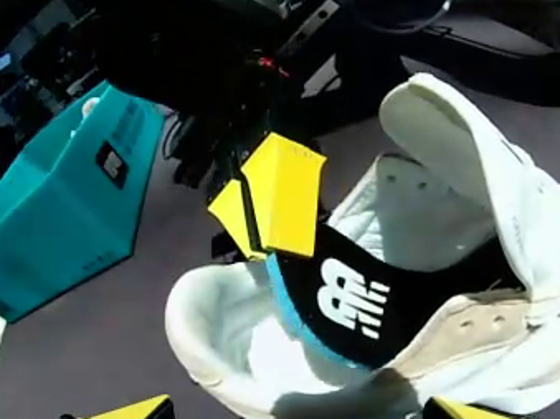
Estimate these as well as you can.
<question>From where this photo was taken, how far away is pixel (559, 358)?</question>
<answer>approximately 0.111 meters</answer>
<question>How far away does pixel (9, 221) sit from the point where this was shot?</question>
<answer>approximately 0.306 meters</answer>
<question>What's the camera depth reading for pixel (167, 228)?</question>
<answer>approximately 0.385 meters</answer>
<question>What's the camera depth reading for pixel (455, 84)?</question>
<answer>approximately 0.372 meters</answer>
